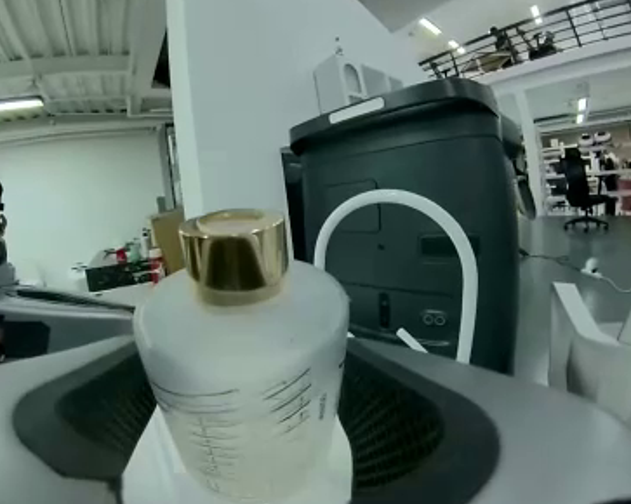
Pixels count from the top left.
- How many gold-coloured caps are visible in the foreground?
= One gold-coloured cap.
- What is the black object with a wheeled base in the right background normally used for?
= It is an office chair, which is normally used for sitting at a desk.
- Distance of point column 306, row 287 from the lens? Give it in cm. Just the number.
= 7.8
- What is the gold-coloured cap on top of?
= The gold-coloured cap is on top of a frosted, translucent bottle.
